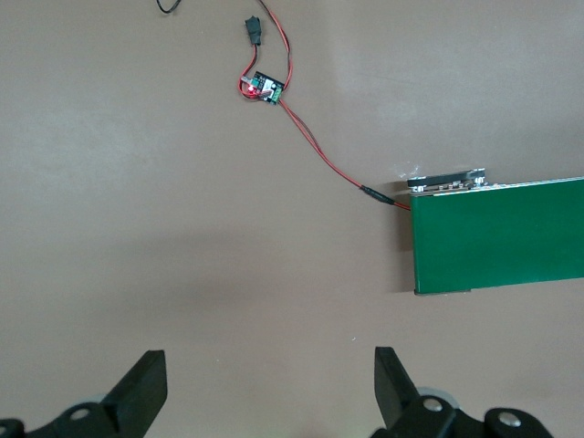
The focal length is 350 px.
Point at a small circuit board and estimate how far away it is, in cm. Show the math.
Pixel: (262, 84)
Opposite edges: (244, 77), (280, 95)
Size in the image = √((280 − 244)² + (95 − 77)²) = 40 px
Real size ≈ 6.2 cm
Depth = focal length × real size ÷ size in the image = 350 × 6.2 ÷ 40 = 54.2 cm
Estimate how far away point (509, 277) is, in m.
0.518
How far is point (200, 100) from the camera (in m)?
0.559
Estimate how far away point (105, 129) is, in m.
0.572
